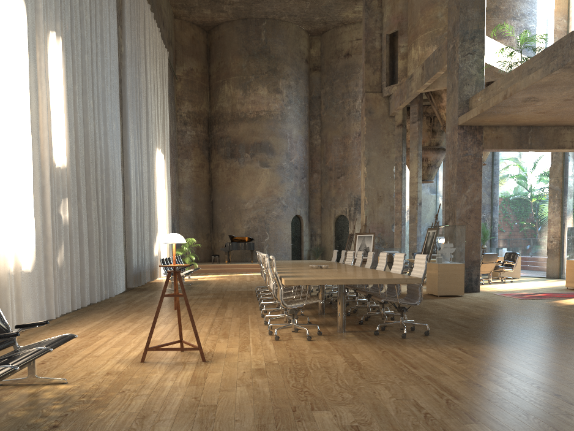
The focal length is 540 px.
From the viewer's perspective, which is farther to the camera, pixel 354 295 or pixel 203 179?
pixel 203 179

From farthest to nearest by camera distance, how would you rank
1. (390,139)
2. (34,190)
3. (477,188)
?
1. (390,139)
2. (477,188)
3. (34,190)

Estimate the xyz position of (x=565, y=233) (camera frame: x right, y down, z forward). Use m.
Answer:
(16.03, 1.08, 31.13)

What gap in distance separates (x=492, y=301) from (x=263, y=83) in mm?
18124

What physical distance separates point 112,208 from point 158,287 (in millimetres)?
3640

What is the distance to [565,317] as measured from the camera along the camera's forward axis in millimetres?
8240

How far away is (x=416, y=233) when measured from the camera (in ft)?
61.5

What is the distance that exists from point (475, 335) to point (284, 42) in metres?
22.2

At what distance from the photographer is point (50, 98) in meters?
8.39

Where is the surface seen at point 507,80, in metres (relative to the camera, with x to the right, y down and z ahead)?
(4.31, -2.61, 10.98)

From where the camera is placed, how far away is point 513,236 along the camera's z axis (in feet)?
118

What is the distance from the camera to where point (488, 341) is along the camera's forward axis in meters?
6.24

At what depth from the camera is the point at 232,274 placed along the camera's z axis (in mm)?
21030

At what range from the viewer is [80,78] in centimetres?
1002

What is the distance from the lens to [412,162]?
62.3 feet

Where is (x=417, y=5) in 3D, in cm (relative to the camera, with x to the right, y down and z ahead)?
(395, -628, 1736)

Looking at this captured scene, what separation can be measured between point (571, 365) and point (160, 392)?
12.4 ft

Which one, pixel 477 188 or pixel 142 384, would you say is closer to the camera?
pixel 142 384

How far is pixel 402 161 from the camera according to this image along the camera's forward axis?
68.0ft

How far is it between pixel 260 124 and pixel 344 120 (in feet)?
13.5

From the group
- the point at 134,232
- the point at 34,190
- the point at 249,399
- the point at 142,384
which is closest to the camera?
the point at 249,399

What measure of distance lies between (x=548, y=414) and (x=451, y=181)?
32.8ft

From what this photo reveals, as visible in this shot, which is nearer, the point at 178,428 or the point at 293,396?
the point at 178,428
